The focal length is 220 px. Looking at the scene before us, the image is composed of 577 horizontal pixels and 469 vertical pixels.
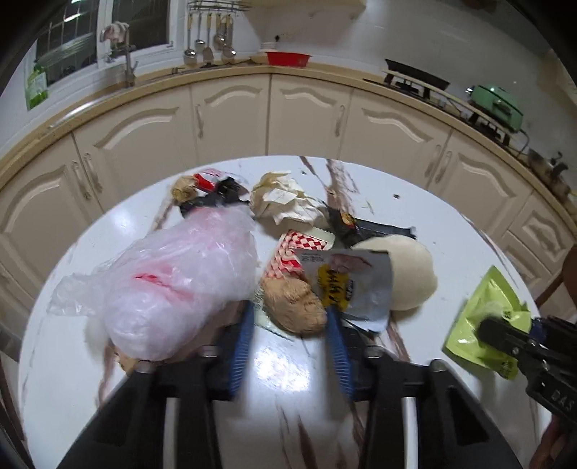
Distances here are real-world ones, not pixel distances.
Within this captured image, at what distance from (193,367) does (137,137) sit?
0.79m

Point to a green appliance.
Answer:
[497, 106]

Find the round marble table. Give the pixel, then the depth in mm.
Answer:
(450, 224), 239 mm

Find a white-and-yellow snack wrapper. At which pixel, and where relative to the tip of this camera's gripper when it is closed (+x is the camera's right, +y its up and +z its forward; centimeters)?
[346, 284], offset (3.2, 1.8, -0.5)

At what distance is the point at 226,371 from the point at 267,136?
1.23 meters

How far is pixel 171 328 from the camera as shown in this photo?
3.33 inches

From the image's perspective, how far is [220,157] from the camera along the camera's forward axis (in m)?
0.93

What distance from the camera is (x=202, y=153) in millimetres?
835

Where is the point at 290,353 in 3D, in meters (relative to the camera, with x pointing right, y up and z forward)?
(0.000, -0.060, 0.133)

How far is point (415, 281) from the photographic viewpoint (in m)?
0.13

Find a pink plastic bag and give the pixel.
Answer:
(173,284)

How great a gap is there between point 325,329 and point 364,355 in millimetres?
67

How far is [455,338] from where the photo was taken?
13.2cm

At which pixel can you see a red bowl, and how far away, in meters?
[288, 58], 0.893 meters

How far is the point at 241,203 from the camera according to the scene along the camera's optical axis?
20.7 centimetres

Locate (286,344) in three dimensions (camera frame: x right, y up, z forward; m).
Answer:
(-0.002, -0.055, 0.137)

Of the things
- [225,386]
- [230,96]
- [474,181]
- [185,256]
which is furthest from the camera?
[230,96]

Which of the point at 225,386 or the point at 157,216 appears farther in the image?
the point at 157,216

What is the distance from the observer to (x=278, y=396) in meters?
0.12

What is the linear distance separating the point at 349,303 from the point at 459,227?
0.721 feet

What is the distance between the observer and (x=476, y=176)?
0.63 metres

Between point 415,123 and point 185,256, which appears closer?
point 185,256

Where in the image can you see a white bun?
(407, 274)
